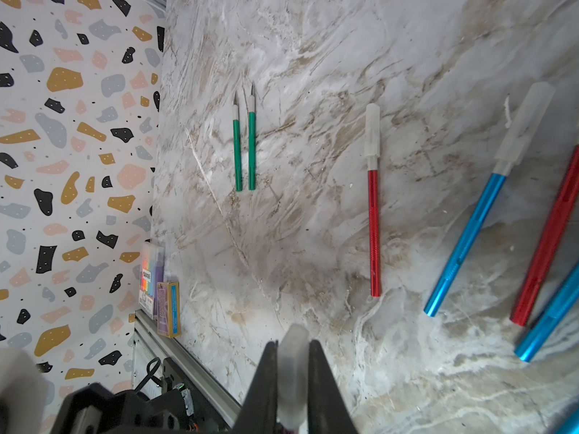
depth from camera for the surface at (241, 212)
Use a full sentence.
Answer:
Measured from the camera, the surface at (241, 212) is 32.8 centimeters away.
The surface at (391, 76) vs the surface at (468, 215): is the first one farther from the camera? Reply YES or NO.
Answer:
YES
Give me the direct distance from the surface at (39, 105) to the surface at (468, 215). Use a full sentence.
Answer:
Measured in 3D, the distance from the surface at (39, 105) to the surface at (468, 215) is 71.5 centimeters.
Tell me how far into the scene the surface at (94, 38) sits, measured from the camera. Use a full sentence.
Answer:
The surface at (94, 38) is at a depth of 52.8 centimeters.
